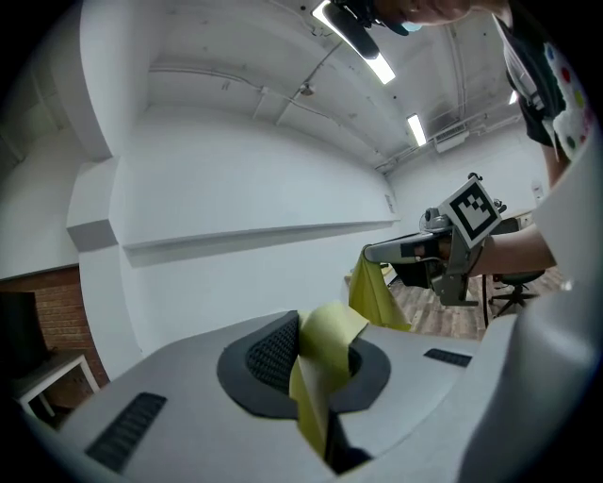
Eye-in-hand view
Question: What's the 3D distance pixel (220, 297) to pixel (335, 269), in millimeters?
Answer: Approximately 1326 millimeters.

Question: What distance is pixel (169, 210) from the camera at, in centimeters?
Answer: Approximately 79.8 centimeters.

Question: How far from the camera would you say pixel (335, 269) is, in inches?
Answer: Approximately 68.5 inches.

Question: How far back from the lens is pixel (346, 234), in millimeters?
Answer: Approximately 1989 millimeters.

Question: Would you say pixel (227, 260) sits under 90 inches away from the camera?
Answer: Yep.

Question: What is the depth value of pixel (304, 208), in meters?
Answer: Approximately 1.484 meters.

